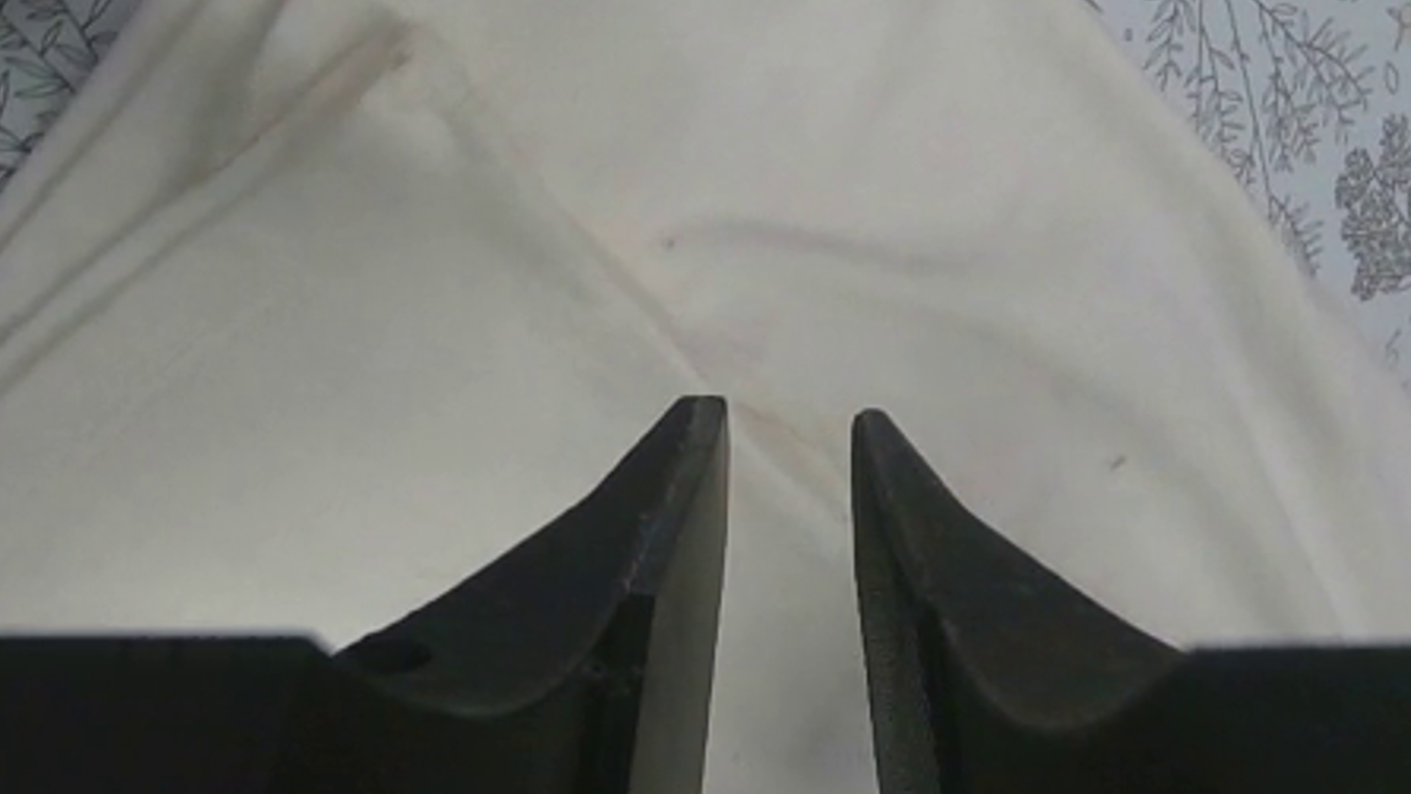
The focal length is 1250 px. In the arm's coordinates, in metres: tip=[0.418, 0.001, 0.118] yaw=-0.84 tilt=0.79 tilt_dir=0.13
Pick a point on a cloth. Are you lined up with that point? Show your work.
Cloth: at (469, 166)
Going straight down, the gripper lands at: (528, 262)
Gap right in the image ≈ -0.010 m
Gap up in the image ≈ 0.019 m
Image right, in the arm's axes = (cos(yaw), sin(yaw)) = (cos(-0.84), sin(-0.84)) = (0.667, -0.745)
Image up, in the arm's axes = (-sin(yaw), cos(yaw)) = (0.745, 0.667)
Move = gap right * image right + gap up * image up = -0.010 * (0.667, -0.745) + 0.019 * (0.745, 0.667) = (0.007, 0.020) m
Goal = tip + move = (0.418, 0.001) + (0.007, 0.020) = (0.425, 0.021) m
Length of the move = sqrt(0.007^2 + 0.020^2) = 0.021 m
Lined up (within 0.02 m)? 0.021 >= 0.02, so no
